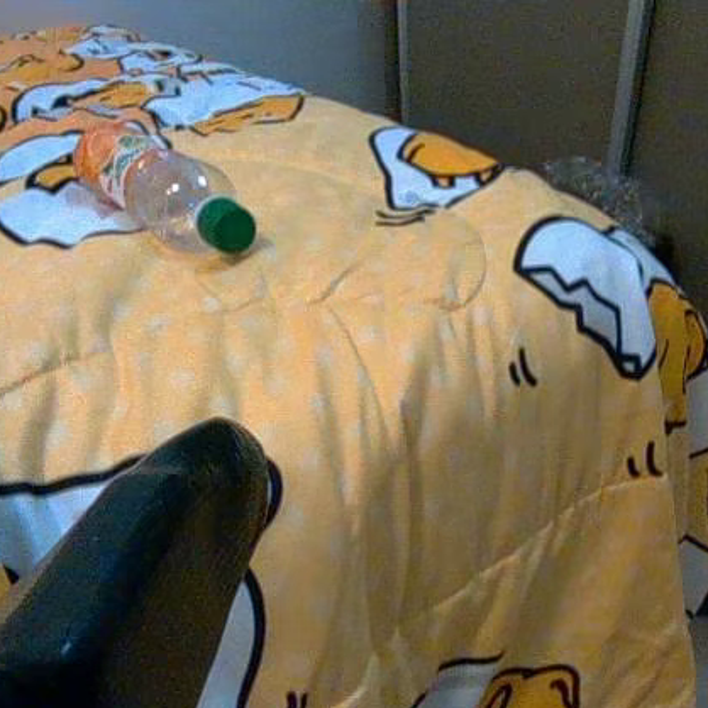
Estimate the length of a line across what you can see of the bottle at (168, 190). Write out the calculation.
Physical size ≈ 5.3 cm
Opposite edges: (146, 229), (188, 156)
Size in pixels = √((188 - 146)² + (229 - 156)²) = 84 px
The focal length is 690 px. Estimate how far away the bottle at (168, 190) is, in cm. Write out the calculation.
Distance from the camera = focal length · physical size / size in pixels = 690 · 5.3 / 84 = 43.5 cm
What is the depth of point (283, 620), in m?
0.32
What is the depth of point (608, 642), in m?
0.50
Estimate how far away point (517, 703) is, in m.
0.50
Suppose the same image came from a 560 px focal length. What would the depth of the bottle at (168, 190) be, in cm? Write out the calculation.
Distance from the camera = focal length · physical size / size in pixels = 560 · 5.3 / 84 = 35.3 cm
